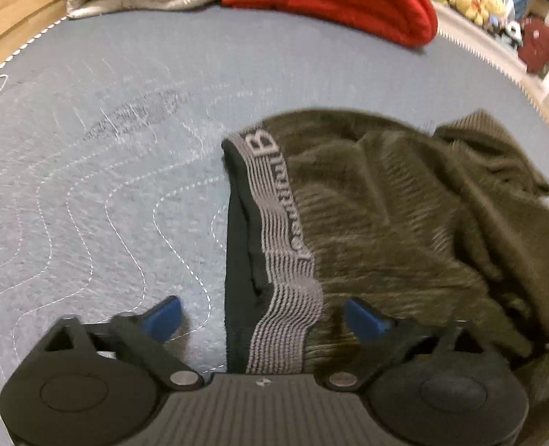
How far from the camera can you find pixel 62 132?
0.27 metres

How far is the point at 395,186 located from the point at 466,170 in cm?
9.7

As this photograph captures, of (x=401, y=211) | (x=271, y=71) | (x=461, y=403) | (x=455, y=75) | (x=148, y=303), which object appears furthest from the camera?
(x=455, y=75)

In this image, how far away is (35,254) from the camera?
195mm

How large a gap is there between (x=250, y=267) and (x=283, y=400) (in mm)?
149

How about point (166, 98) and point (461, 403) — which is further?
point (166, 98)

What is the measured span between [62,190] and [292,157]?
0.26m

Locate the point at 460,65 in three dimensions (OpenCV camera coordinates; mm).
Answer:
(653, -557, 648)

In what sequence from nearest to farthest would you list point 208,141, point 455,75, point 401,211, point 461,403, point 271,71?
point 461,403, point 401,211, point 208,141, point 271,71, point 455,75

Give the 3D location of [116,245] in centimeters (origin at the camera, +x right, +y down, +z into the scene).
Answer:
(-14.4, 1.9, 21.6)

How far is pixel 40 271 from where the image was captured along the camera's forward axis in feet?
0.62

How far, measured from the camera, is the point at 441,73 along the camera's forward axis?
553mm

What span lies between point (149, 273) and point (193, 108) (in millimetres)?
220

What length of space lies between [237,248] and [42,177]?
271 millimetres

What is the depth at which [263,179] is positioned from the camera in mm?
230

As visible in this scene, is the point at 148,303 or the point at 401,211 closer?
the point at 148,303

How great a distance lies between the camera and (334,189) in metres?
0.24

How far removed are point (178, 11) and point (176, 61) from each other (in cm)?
35.4

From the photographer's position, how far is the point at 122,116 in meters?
0.30

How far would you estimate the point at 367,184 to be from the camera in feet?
0.81

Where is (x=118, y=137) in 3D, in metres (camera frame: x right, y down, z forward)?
(-0.190, -0.106, 0.278)

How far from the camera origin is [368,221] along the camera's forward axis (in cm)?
22.1

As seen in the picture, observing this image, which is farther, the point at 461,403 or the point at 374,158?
the point at 374,158
